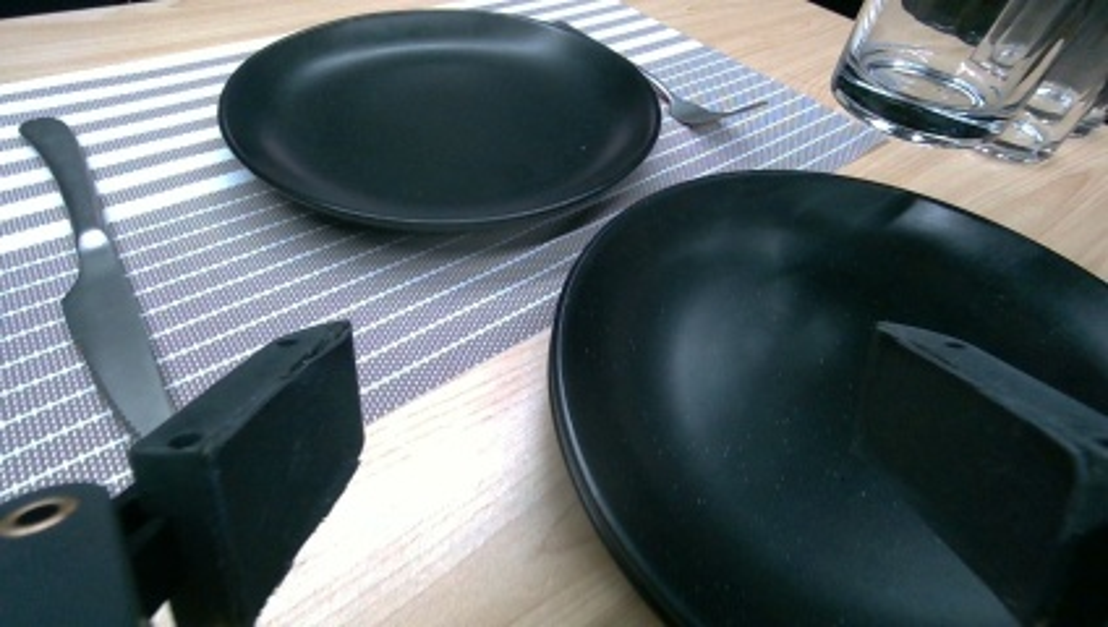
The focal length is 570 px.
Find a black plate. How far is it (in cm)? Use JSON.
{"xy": [440, 121], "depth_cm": 29.7}
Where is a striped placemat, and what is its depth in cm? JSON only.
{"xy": [246, 270], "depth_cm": 22.5}
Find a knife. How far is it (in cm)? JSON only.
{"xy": [103, 309], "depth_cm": 20.0}
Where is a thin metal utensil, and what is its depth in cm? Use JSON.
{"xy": [685, 111], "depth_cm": 34.2}
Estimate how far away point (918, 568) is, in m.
0.154
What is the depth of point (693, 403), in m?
0.180
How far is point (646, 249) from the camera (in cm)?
21.1
